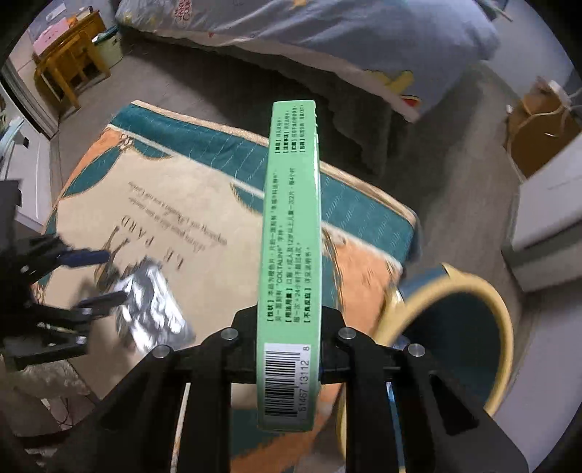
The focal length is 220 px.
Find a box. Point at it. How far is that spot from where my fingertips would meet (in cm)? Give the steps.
Where the fingertips would meet: pixel (290, 300), depth ≈ 12.9 cm
Box: pixel (289, 262), depth ≈ 7.2 cm
Forward = object depth - fingertip depth = 7.2 - 12.9 = -5.7 cm
Right of the fingertips ≈ -0.1 cm
Down from the fingertips ≈ -2.9 cm
Straight-line distance = sqrt(forward^2 + right^2 + down^2) = sqrt((-5.7)^2 + (-0.1)^2 + (-2.9)^2) = 6.4 cm
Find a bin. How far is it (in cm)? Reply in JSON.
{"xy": [469, 287], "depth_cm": 18.1}
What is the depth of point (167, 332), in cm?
18.4
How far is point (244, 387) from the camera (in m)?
0.177
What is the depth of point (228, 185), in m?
0.239
